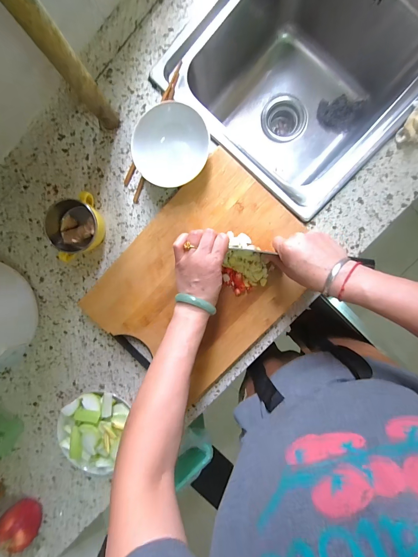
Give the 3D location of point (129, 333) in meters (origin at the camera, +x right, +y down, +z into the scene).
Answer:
(-0.154, 0.106, 0.513)

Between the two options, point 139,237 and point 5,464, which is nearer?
point 139,237

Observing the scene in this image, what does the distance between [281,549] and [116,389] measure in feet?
1.428

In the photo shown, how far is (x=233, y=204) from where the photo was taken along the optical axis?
0.475 meters

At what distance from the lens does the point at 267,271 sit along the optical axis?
47.6 cm

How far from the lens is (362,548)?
0.165 meters

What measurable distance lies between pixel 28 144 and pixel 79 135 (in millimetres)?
91

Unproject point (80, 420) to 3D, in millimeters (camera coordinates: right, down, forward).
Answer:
(-240, 266, 497)

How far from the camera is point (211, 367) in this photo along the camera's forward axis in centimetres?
50.5

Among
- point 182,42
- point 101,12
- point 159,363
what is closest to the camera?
point 159,363

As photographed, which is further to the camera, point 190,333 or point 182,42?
point 182,42

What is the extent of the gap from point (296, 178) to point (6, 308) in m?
0.681

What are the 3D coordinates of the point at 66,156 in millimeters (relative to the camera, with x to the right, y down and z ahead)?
(-275, -236, 513)

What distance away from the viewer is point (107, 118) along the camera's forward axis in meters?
0.465

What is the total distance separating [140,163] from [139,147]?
0.025m

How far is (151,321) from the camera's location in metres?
0.505

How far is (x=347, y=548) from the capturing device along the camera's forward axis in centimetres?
16.6

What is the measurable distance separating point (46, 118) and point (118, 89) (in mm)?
140

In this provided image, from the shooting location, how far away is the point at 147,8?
1.556 feet

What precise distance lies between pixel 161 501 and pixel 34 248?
496 mm

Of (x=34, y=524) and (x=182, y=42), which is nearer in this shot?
(x=182, y=42)

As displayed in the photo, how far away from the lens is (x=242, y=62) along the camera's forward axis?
2.056 ft

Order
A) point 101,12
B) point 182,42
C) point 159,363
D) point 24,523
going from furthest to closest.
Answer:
point 24,523, point 182,42, point 101,12, point 159,363
